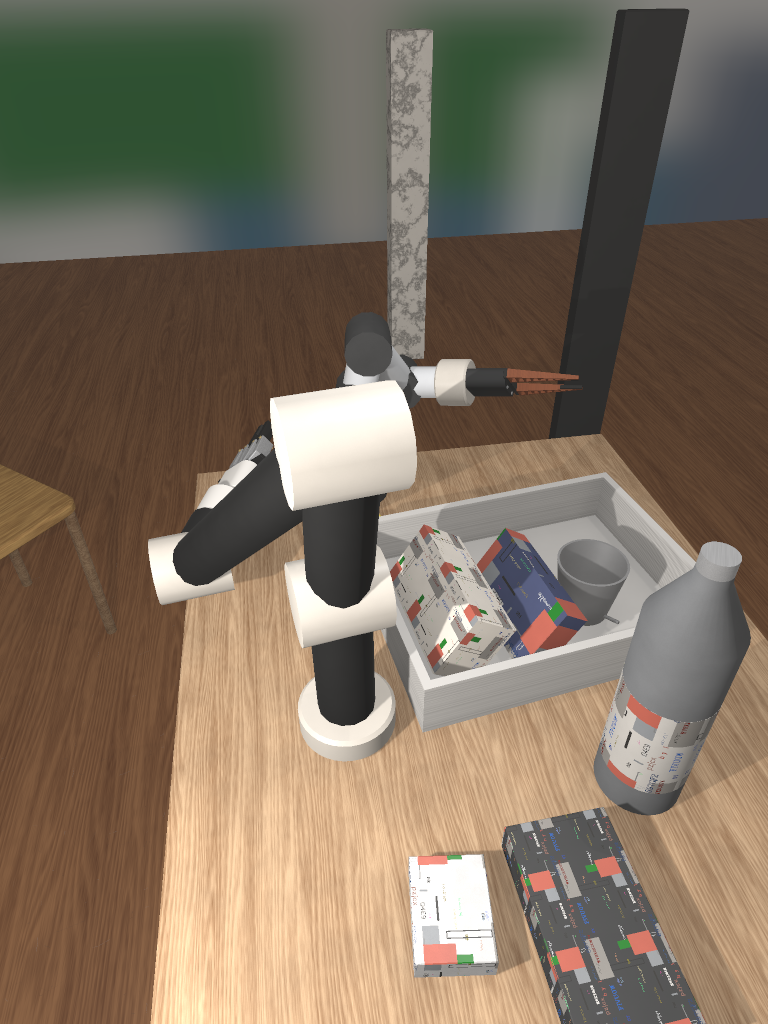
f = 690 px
How far is the box at <529, 596> from where the picture was taken?

832 millimetres

How far is the cup at <592, 570> from where the picture was taken?

920 millimetres

How far is pixel <557, 376> from where the picture was taken?

1004 millimetres

How far is the bottle at <673, 683> from where the picture was taken?

577 millimetres

